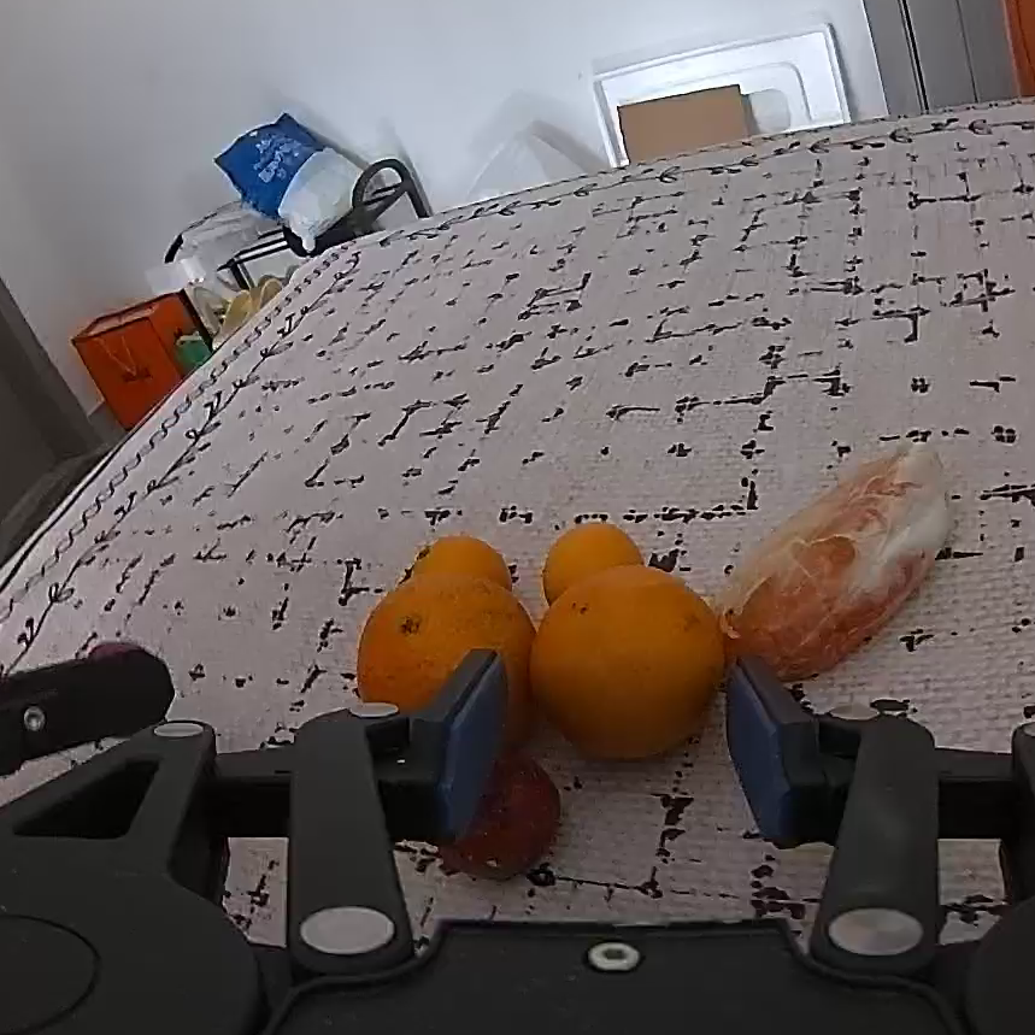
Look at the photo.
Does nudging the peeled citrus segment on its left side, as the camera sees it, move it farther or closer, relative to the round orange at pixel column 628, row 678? Farther
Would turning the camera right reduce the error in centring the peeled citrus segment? Yes
